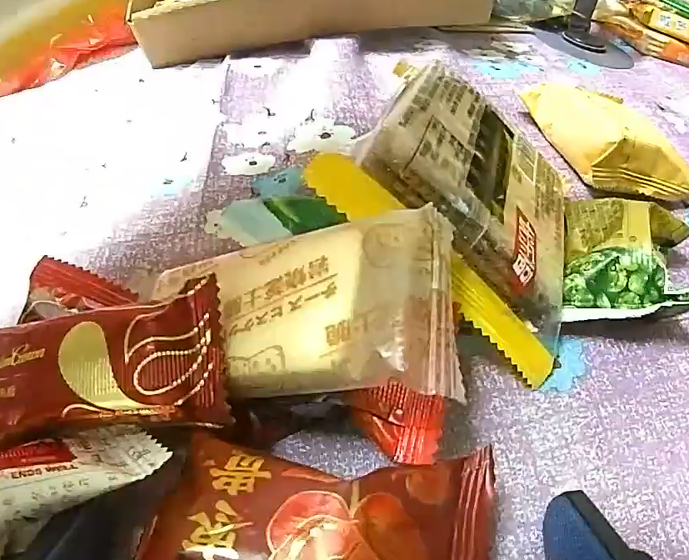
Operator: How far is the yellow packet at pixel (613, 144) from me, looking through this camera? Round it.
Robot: 0.17 m.
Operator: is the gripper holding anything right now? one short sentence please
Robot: it doesn't look like it's gripping anything, though some packets are lying close to its left side.
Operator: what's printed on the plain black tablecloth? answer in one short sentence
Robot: the tablecloth isn't plain black, it's light purple and white with flowers on it.
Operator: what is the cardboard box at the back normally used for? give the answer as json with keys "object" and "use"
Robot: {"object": "cardboard box", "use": "storing or carrying things"}
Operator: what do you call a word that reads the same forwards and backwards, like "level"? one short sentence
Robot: it's called a palindrome.
